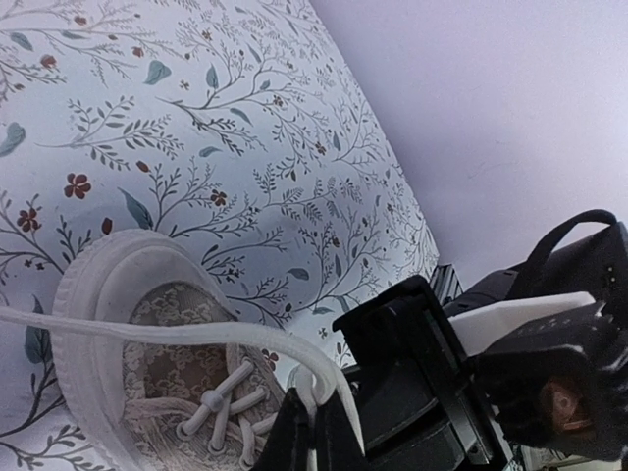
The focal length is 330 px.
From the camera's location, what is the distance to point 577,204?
0.505 metres

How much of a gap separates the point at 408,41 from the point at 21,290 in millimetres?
670

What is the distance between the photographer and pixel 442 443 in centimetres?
9.7

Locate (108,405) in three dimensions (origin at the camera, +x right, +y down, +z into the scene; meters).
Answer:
(-0.078, 0.067, 0.100)

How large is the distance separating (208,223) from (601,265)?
0.764ft

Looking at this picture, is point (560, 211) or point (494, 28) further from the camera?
point (560, 211)

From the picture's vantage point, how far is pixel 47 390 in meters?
0.111

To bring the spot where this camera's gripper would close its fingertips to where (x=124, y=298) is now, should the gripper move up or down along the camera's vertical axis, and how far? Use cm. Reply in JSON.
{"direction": "up", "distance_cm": 2.5}

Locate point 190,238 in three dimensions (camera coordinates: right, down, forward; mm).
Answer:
(-78, 5, 209)

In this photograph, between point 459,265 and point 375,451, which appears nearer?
point 375,451

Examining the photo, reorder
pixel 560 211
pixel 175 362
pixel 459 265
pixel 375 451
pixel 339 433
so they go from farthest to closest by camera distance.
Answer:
pixel 459 265 > pixel 560 211 > pixel 175 362 > pixel 375 451 > pixel 339 433

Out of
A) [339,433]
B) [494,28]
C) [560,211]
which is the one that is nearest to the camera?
[339,433]

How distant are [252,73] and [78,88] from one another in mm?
199

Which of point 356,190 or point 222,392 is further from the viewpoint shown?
point 356,190

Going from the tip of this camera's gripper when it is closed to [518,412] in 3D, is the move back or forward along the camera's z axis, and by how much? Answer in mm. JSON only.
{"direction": "back", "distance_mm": 21}

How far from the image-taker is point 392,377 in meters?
0.106

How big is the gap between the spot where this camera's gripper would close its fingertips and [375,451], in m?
0.033

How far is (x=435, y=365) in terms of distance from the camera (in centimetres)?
11.1

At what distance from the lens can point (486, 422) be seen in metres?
0.109

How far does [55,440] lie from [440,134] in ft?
2.205

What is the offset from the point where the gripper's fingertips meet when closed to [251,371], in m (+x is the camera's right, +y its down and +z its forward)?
(-0.027, 0.010, 0.044)

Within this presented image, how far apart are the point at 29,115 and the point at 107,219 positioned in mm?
81

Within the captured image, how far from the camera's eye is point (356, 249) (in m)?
0.372

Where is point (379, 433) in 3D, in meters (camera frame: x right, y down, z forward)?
(0.023, 0.068, 0.097)

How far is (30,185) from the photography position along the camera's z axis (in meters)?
0.133

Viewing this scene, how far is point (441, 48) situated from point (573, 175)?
34.7 centimetres

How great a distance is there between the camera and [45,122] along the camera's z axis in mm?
146
